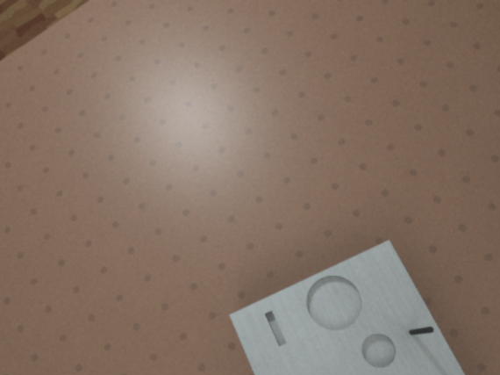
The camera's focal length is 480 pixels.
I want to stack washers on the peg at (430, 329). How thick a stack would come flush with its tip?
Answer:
~6.9 centimeters
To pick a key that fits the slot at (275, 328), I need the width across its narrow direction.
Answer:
~0.7 centimeters
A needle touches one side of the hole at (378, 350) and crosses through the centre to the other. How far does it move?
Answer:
~2.7 centimeters
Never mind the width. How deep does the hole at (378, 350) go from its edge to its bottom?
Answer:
~0.7 centimeters
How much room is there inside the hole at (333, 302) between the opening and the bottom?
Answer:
~0.6 centimeters
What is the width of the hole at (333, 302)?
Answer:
~4.6 centimeters
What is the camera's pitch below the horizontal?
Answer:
~70 deg
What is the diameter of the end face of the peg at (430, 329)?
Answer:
~0.4 centimeters
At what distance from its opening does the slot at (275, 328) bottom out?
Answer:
~0.8 centimeters
